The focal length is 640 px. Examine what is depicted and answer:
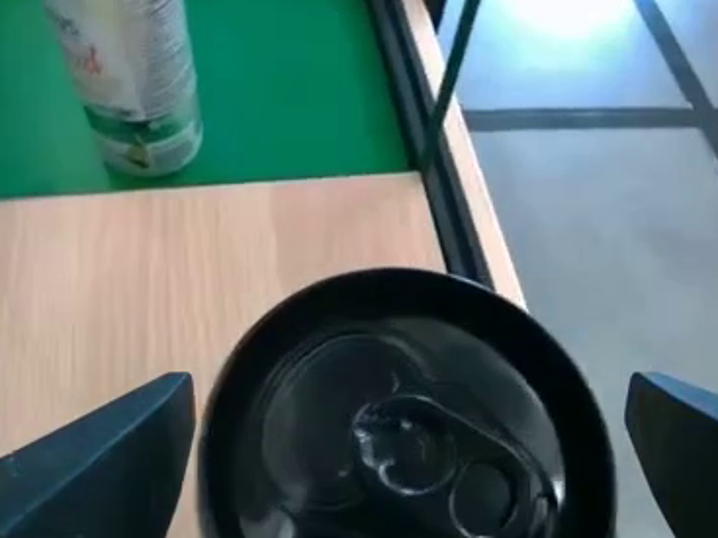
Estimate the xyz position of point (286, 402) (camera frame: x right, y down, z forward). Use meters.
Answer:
(-0.010, 0.018, 0.086)

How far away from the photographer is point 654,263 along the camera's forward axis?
4.409ft

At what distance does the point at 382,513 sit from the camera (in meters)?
0.079

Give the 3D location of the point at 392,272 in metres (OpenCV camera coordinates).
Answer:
(0.005, 0.001, 0.096)

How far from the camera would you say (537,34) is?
1.711 metres

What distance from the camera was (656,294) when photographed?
1.304 meters

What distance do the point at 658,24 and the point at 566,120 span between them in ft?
1.713

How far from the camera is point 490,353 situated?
0.311 feet

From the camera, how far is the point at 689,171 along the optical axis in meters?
1.498

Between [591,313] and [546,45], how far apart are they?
0.800m

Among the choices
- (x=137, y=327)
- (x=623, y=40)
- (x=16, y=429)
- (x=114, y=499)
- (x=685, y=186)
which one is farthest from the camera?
(x=623, y=40)

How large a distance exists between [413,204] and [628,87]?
1.563 meters

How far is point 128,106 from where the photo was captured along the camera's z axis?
0.298m

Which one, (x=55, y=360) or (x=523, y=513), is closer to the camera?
(x=523, y=513)

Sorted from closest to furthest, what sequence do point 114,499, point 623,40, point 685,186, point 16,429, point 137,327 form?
point 114,499, point 16,429, point 137,327, point 685,186, point 623,40

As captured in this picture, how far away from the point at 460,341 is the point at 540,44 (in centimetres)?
176.9

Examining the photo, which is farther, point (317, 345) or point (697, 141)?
point (697, 141)

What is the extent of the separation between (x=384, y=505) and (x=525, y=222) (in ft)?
4.426

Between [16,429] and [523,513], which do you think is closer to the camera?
[523,513]

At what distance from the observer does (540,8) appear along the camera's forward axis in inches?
69.85

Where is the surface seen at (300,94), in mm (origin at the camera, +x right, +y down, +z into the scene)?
(-35, -105, 389)

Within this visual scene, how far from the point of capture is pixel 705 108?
5.329ft
